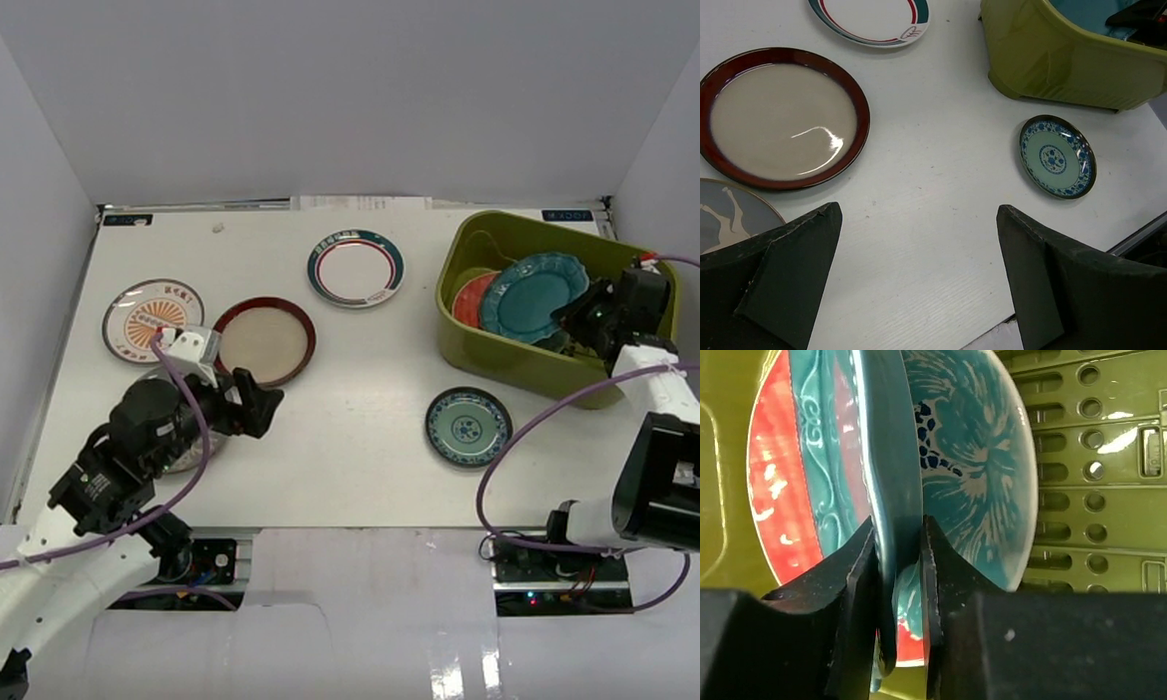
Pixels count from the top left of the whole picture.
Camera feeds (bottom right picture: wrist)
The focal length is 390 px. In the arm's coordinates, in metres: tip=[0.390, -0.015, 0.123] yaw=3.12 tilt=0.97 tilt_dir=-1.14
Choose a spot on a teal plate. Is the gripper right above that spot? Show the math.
Teal plate: pixel (825, 416)
Going straight down, the gripper lands at: (943, 515)
Offset right in the image ≈ -0.042 m
Offset up in the image ≈ 0.043 m
Image right, in the arm's axes = (cos(yaw), sin(yaw)) = (cos(3.12), sin(3.12)) = (-1.000, 0.022)
Image up, in the arm's axes = (-sin(yaw), cos(yaw)) = (-0.022, -1.000)
Move = offset right × image right + offset up × image up = -0.042 × (-1.000, 0.022) + 0.043 × (-0.022, -1.000) = (0.041, -0.044) m
Goal = tip + move = (0.390, -0.015) + (0.041, -0.044) = (0.431, -0.059) m
Length of the move = √(0.041² + (-0.044)²) = 0.060 m
Lined up (within 0.02 m)? 0.060 ≥ 0.02, so no
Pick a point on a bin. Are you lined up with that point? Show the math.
Bin: pixel (1128, 367)
Going straight down, the gripper lands at: (943, 515)
Offset right in the image ≈ 0.069 m
Offset up in the image ≈ 0.069 m
Image right, in the arm's axes = (cos(yaw), sin(yaw)) = (cos(3.12), sin(3.12)) = (-1.000, 0.022)
Image up, in the arm's axes = (-sin(yaw), cos(yaw)) = (-0.022, -1.000)
Move = offset right × image right + offset up × image up = 0.069 × (-1.000, 0.022) + 0.069 × (-0.022, -1.000) = (-0.071, -0.067) m
Goal = tip + move = (0.390, -0.015) + (-0.071, -0.067) = (0.319, -0.082) m
Length of the move = √((-0.071)² + (-0.067)²) = 0.098 m
Lined up (within 0.02 m)? 0.098 ≥ 0.02, so no
